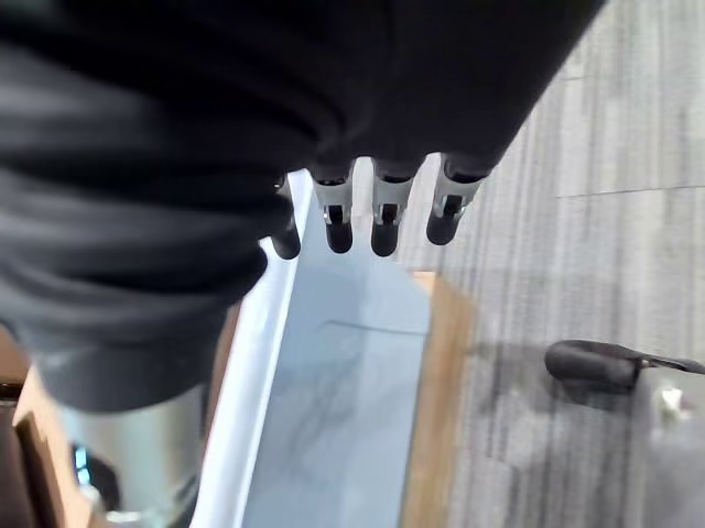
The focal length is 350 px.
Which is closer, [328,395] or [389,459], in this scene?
[328,395]

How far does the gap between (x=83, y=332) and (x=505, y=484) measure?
26.25 inches

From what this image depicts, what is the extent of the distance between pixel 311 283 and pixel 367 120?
0.676ft

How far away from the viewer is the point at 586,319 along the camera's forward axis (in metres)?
0.545

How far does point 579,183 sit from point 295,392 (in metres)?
0.603

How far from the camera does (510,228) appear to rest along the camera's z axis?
641 millimetres

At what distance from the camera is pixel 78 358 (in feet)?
0.208

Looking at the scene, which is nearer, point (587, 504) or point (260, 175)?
point (260, 175)

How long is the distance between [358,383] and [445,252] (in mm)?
427

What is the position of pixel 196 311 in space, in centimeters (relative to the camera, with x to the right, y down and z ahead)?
(-2.7, 0.6, 6.9)

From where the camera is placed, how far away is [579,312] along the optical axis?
55.2 centimetres

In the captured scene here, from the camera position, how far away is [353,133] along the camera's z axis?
78 millimetres

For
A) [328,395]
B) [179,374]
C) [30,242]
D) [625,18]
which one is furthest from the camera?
[625,18]

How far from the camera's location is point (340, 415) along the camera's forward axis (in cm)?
34.2

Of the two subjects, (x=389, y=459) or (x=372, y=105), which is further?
(x=389, y=459)

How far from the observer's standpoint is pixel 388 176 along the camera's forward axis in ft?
0.466

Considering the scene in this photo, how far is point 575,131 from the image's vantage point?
613 millimetres

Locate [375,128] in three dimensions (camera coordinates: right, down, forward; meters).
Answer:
(0.009, -0.035, 0.079)

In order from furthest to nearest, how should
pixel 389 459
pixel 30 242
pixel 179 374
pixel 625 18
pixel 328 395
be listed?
pixel 625 18 → pixel 389 459 → pixel 328 395 → pixel 179 374 → pixel 30 242

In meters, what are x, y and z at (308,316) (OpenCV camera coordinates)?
(-0.022, 0.029, 0.279)

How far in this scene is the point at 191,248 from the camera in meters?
0.060

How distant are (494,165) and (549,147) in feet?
2.145

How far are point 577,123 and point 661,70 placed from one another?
0.442 ft
